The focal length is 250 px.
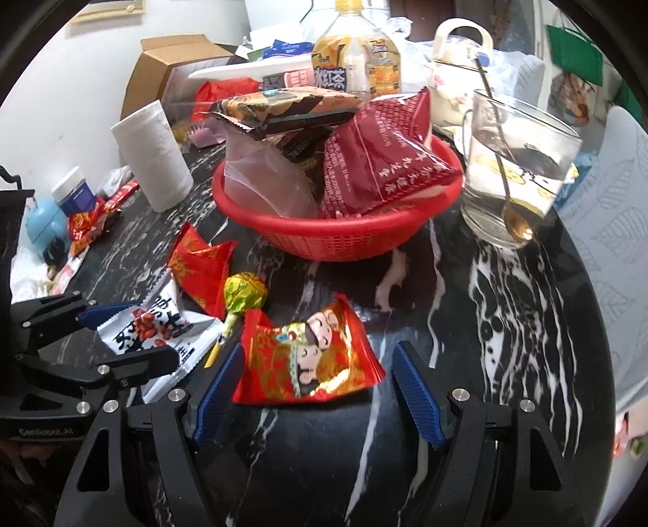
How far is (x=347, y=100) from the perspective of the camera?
134 mm

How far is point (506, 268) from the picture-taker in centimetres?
15.0

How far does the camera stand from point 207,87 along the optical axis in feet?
1.15

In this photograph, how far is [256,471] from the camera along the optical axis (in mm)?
96

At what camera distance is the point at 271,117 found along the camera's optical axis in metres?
0.11

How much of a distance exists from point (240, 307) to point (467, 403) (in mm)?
122

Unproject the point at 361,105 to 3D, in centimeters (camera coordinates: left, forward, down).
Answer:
(-2.9, 14.3, -11.9)

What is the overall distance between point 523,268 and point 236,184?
0.698 ft

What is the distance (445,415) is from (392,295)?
0.09 meters

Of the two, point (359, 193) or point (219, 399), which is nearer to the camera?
point (219, 399)

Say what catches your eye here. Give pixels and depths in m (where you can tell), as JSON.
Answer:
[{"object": "paper towel roll", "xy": [154, 154], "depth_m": 0.206}, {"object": "red basket", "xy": [336, 239]}, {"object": "spoon", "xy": [518, 226], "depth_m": 0.142}, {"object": "cardboard box", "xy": [170, 61]}, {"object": "red-and-gold packet", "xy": [199, 264], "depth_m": 0.147}, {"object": "yellow-green lollipop", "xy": [245, 292], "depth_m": 0.138}]

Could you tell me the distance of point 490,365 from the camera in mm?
113

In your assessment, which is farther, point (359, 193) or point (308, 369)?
point (359, 193)

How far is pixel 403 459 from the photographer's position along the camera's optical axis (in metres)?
0.09

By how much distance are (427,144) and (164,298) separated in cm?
18.6

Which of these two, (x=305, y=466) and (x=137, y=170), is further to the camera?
(x=137, y=170)

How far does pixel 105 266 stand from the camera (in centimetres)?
21.4

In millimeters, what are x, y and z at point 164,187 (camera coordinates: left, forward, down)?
(181, 239, -104)
